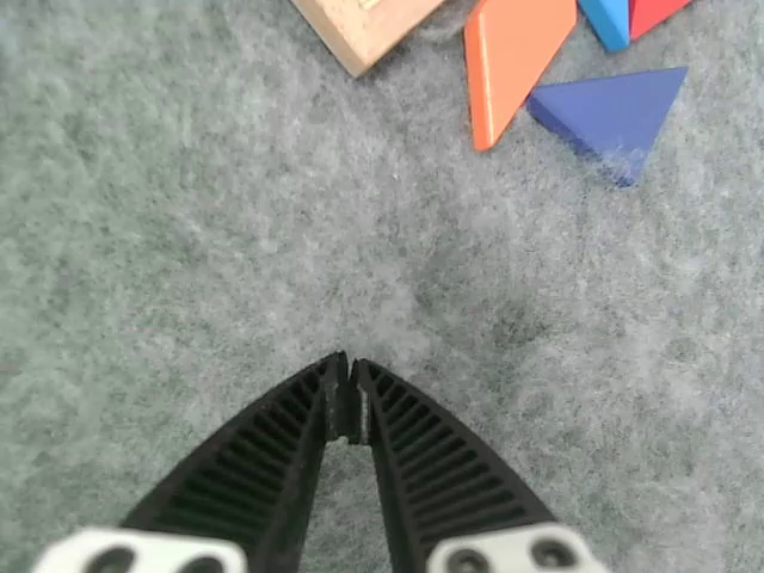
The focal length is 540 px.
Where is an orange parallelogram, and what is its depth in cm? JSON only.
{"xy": [513, 54], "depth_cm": 14.4}
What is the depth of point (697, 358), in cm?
19.4
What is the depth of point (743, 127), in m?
0.202
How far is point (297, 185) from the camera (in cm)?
12.9
